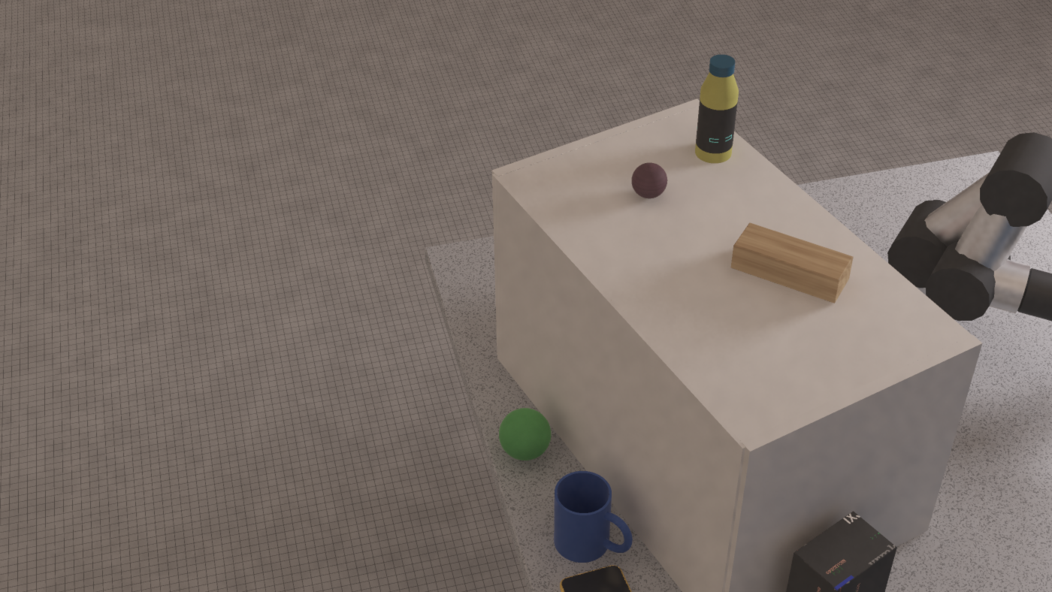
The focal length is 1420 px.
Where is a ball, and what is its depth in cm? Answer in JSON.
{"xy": [524, 434], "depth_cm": 176.9}
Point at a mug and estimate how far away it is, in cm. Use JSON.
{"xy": [585, 528], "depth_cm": 165.0}
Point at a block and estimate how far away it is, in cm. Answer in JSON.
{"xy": [791, 262], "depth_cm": 155.9}
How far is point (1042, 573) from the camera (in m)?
1.68
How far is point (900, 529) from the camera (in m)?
1.69
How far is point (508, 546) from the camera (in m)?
2.67
